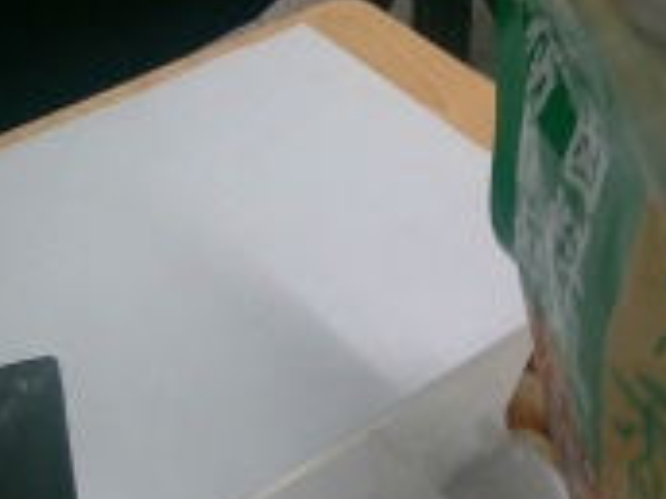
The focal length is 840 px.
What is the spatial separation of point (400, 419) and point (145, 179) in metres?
0.23

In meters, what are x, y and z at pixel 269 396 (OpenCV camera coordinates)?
(-0.026, 0.061, 0.349)

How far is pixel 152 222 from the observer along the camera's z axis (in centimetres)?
42.8

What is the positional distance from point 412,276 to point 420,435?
0.381 ft

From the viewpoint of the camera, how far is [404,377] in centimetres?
35.1

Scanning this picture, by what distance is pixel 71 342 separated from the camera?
14.84 inches

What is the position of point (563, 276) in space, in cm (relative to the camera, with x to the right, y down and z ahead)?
(5.2, 0.6, 18.7)

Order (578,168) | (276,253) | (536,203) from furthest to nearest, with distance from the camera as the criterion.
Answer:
(276,253) → (536,203) → (578,168)

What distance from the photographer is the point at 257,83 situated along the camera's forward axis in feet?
1.66

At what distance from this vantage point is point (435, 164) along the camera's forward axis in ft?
1.47

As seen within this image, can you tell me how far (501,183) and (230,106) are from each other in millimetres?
281

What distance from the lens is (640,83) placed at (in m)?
0.13

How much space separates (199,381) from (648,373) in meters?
0.24

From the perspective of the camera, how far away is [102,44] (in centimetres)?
125.7

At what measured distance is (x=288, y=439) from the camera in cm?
33.3

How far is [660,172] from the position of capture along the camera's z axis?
0.420 feet

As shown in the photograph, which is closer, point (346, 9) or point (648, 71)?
point (648, 71)

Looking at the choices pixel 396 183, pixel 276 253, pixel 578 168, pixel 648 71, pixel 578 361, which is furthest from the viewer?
pixel 396 183

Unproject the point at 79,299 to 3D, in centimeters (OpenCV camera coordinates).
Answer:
(-11.4, 2.4, 39.5)

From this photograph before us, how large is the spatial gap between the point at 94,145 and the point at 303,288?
6.24 inches

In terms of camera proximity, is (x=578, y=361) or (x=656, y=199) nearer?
(x=656, y=199)

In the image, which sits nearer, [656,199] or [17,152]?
[656,199]

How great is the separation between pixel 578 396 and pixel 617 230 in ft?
0.19
